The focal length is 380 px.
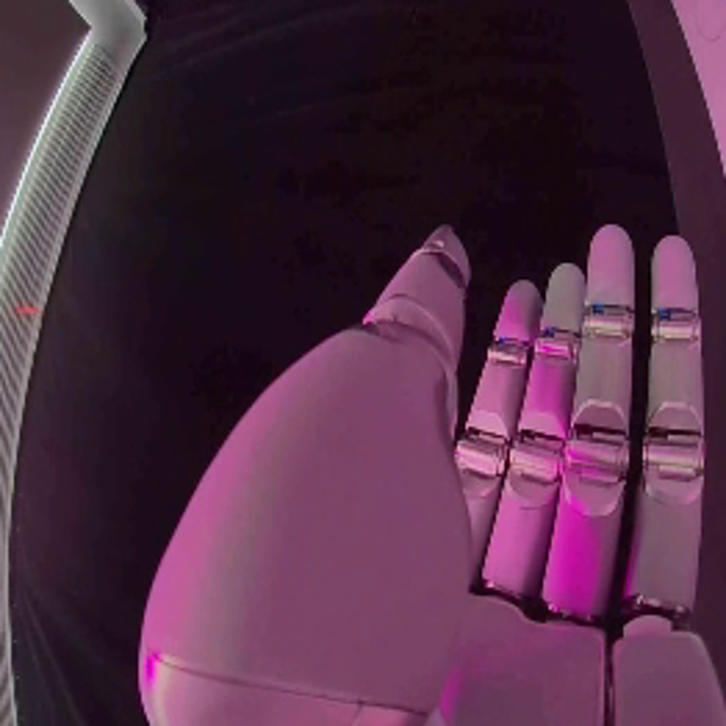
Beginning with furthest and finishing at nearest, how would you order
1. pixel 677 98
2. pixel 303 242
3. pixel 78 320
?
1. pixel 78 320
2. pixel 303 242
3. pixel 677 98

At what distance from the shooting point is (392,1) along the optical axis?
76.9cm

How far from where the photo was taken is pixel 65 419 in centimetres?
92.5

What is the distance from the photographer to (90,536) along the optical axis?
0.827 m

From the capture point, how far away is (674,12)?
217 millimetres

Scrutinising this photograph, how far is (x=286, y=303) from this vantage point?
728 mm

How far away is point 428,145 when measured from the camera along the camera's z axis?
0.676m

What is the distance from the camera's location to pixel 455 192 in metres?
0.640

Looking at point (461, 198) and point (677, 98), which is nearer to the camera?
point (677, 98)

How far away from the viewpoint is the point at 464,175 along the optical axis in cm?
63.8

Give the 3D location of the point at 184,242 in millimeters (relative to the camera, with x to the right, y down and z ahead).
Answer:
(-430, -229, 848)

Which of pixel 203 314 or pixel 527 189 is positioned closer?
pixel 527 189

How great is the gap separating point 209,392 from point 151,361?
0.200 metres

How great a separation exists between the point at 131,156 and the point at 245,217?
0.559m

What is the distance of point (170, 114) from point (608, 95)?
1115 millimetres

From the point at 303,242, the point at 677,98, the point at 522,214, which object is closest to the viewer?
the point at 677,98

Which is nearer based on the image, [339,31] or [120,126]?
[339,31]

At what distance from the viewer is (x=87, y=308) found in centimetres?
95.5

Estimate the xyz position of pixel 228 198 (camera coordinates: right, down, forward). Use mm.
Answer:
(-313, -301, 824)

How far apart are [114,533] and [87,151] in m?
1.003

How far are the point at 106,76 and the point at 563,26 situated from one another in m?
1.403

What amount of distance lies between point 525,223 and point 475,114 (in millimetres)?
218

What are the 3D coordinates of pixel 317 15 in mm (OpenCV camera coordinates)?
(-137, -725, 842)
